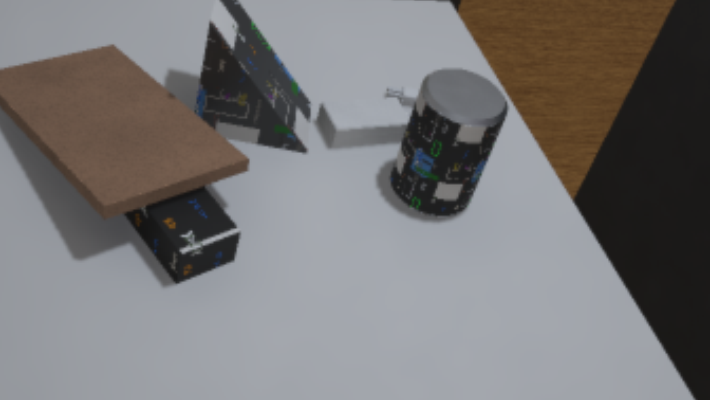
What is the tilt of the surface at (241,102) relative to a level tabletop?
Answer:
90°
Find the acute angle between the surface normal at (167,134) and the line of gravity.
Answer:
10°
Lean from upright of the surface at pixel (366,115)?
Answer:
89°
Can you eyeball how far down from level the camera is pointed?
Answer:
42°
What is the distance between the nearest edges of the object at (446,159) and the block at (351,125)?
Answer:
2.5cm
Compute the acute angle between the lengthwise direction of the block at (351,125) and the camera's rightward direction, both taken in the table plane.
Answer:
22°
